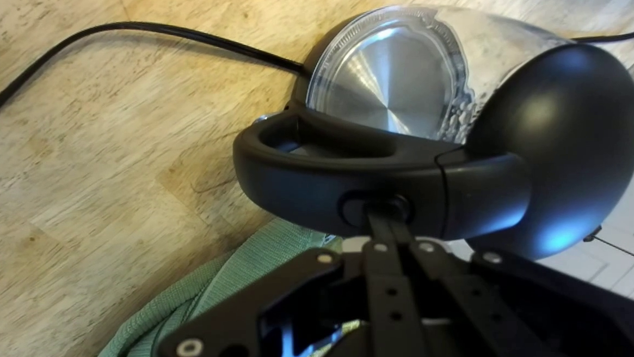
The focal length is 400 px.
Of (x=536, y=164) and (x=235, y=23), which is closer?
(x=536, y=164)

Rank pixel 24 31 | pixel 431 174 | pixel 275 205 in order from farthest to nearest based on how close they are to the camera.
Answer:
1. pixel 24 31
2. pixel 275 205
3. pixel 431 174

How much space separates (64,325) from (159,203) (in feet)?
0.447

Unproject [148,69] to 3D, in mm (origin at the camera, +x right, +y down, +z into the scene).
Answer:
(-127, -82, 299)

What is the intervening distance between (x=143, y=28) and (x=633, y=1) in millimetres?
541

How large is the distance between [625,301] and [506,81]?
11.3 cm

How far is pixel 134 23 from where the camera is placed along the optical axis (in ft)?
0.896

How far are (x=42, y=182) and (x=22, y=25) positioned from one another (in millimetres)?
111

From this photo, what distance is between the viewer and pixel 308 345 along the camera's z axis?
0.116 meters

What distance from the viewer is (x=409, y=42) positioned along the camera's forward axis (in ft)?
0.997

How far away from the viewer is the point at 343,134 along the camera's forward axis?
235mm

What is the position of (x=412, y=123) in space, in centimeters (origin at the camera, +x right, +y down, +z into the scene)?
(7.8, -4.5, 32.5)

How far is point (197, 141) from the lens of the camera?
330mm

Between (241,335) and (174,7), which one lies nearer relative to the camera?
(241,335)

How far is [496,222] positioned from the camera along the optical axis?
0.180 m

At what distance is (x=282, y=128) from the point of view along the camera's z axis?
0.265m

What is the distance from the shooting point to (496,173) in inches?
6.86

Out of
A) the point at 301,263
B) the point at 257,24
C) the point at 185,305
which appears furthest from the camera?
the point at 185,305

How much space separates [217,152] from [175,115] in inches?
1.80

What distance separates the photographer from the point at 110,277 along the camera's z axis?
0.343 metres

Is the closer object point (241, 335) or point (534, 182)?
point (241, 335)

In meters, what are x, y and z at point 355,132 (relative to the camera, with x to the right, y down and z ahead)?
(0.022, -0.026, 0.229)

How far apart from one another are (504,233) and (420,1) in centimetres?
25.3
